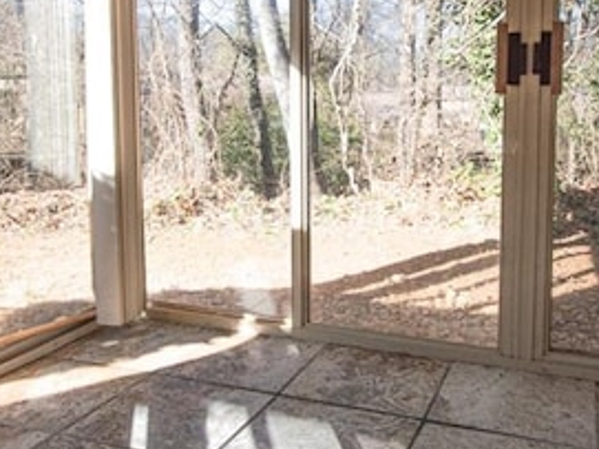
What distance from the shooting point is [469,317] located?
2611mm

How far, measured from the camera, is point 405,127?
2705 millimetres

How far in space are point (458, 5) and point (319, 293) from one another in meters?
1.33

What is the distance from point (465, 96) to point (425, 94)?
0.17 meters

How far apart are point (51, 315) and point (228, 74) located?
4.11 ft

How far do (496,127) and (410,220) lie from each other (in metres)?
0.63

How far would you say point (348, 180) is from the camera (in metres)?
2.78

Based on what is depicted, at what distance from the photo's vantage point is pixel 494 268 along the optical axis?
99.2 inches

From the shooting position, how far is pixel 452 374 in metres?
2.38

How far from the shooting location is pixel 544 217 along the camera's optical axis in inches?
90.7

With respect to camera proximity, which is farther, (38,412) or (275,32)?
(275,32)

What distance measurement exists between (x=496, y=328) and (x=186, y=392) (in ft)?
3.89

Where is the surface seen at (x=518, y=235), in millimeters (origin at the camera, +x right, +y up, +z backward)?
(826, -41, -2355)

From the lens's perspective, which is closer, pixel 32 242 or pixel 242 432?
pixel 242 432

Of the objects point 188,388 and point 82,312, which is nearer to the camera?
point 188,388

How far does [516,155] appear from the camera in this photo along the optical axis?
232cm

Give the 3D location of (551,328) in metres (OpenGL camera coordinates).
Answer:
(0.96, -0.39, -2.36)

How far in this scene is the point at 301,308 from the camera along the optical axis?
280cm

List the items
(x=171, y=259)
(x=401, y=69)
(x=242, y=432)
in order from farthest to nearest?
(x=171, y=259)
(x=401, y=69)
(x=242, y=432)

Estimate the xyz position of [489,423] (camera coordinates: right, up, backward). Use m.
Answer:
(0.61, -0.63, -2.01)

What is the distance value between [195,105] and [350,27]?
77 cm

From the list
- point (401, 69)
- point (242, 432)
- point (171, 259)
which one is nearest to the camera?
point (242, 432)

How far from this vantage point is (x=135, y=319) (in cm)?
311
